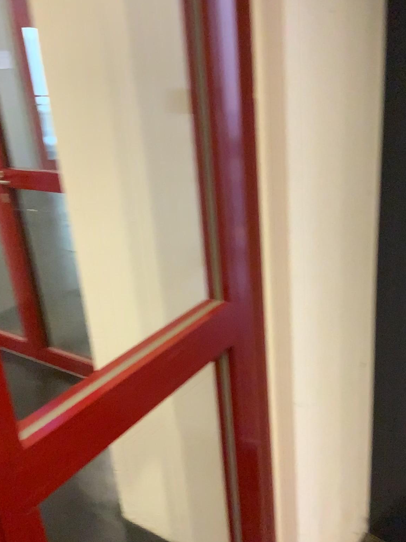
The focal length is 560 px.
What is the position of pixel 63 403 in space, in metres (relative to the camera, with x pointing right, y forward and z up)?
(-0.20, 0.82, -0.19)

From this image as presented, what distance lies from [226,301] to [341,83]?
0.53m

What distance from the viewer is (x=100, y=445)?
32.8 inches

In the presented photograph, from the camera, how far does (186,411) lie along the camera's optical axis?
58.0 inches

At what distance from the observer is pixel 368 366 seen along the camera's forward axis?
1.56 m

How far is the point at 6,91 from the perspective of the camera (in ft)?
8.10

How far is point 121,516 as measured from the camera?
2.03 metres

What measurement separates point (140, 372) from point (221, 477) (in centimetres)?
58

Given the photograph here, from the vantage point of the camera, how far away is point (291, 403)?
1295mm

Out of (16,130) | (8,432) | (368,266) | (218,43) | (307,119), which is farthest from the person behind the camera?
(16,130)

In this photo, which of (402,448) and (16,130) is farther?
(16,130)

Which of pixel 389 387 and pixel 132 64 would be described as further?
pixel 389 387

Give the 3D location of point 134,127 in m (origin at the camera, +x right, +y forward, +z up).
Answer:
(-0.16, 1.29, 0.33)

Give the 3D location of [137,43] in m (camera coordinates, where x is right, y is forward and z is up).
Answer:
(-0.14, 1.18, 0.48)

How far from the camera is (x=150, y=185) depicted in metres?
1.25

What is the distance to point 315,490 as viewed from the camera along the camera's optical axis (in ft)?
4.90

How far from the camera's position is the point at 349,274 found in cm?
143

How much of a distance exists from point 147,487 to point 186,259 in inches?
39.3

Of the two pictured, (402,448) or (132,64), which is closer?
(132,64)

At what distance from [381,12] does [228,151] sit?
1.70 ft

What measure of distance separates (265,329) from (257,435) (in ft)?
0.78

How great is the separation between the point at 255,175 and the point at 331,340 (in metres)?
0.47

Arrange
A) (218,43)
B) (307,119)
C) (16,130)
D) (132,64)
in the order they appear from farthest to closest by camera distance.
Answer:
(16,130)
(132,64)
(307,119)
(218,43)
